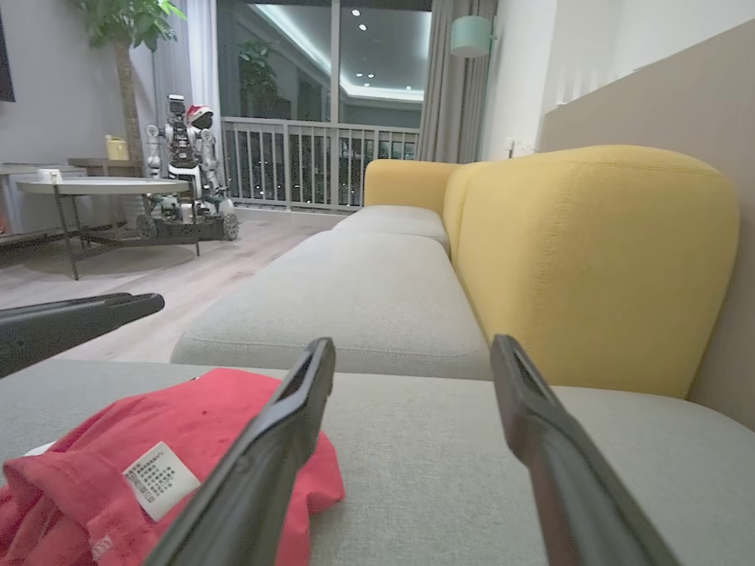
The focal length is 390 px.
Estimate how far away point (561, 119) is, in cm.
147.4
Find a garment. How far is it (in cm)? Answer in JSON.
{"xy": [64, 516], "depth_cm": 20.2}
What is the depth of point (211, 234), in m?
2.95
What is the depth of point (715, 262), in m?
0.55
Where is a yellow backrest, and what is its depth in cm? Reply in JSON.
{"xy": [599, 233], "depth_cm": 54.4}
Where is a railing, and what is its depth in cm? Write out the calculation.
Position in the image: (289, 174)
Endpoints: (314, 208), (320, 122)
Span in pixels = sqrt((320 - 314)**2 + (208 - 122)**2) = 86 px
Physical span ~ 83.9 cm
Distance = focal length * physical span / span in pixels = 390 * 83.9 / 86 = 380.5 cm
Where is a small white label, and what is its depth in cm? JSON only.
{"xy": [159, 476], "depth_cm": 19.9}
